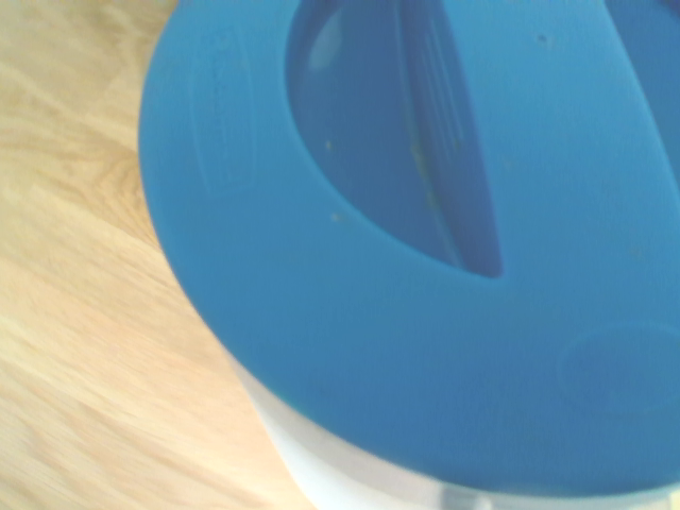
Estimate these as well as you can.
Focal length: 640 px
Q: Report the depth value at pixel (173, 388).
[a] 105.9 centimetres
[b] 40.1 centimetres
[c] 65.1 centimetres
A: [b] 40.1 centimetres
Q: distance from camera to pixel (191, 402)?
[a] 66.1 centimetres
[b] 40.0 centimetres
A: [b] 40.0 centimetres
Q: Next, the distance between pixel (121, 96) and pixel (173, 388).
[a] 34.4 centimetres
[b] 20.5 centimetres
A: [b] 20.5 centimetres
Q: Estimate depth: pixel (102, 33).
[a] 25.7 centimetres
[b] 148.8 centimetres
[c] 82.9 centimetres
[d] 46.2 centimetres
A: [d] 46.2 centimetres
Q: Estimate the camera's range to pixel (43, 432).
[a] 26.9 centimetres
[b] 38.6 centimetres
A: [b] 38.6 centimetres
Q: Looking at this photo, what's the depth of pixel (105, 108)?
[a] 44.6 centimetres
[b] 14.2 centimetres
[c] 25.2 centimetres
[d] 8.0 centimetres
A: [a] 44.6 centimetres
